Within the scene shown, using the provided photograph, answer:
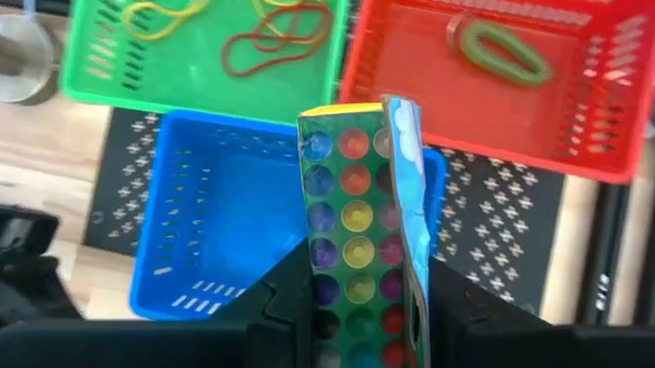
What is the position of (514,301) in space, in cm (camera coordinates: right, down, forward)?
(12.2, 7.6, 22.7)

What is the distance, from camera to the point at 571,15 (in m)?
0.221

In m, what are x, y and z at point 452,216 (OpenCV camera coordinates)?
(0.083, 0.021, 0.233)

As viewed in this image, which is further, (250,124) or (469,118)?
(469,118)

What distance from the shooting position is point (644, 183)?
342 mm

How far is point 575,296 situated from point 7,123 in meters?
0.651

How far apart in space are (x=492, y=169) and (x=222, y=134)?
17.3cm

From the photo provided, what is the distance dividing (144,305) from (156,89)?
148mm

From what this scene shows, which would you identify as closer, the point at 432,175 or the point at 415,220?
the point at 415,220

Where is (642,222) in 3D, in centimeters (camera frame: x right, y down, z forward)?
(30.5, 3.8, 33.8)

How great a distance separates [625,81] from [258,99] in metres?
0.216

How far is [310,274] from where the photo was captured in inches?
3.11

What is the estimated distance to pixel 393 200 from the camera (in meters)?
0.081

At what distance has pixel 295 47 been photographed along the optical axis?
0.245 m

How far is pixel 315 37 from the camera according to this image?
24.2 centimetres

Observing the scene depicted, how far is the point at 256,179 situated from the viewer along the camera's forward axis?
24.1 cm

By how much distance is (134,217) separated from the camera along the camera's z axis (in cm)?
24.8

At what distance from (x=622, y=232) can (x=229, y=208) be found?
0.365 m

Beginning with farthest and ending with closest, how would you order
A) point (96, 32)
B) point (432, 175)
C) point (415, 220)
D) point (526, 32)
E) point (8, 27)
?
point (8, 27) → point (526, 32) → point (96, 32) → point (432, 175) → point (415, 220)

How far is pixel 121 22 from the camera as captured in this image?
8.90 inches

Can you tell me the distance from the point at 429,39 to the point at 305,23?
0.279ft

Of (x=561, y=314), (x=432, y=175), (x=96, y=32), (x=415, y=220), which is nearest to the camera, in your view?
(x=415, y=220)
